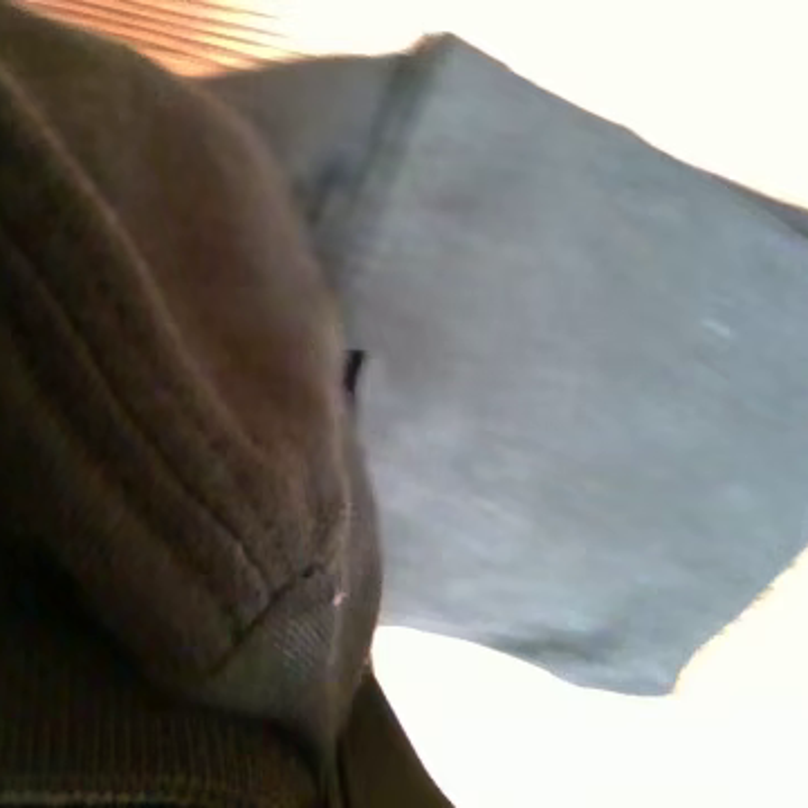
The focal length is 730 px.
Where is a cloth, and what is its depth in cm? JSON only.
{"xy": [654, 346], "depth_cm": 20.0}
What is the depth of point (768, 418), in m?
0.209
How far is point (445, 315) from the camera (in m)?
0.186
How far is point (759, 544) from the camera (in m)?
0.229
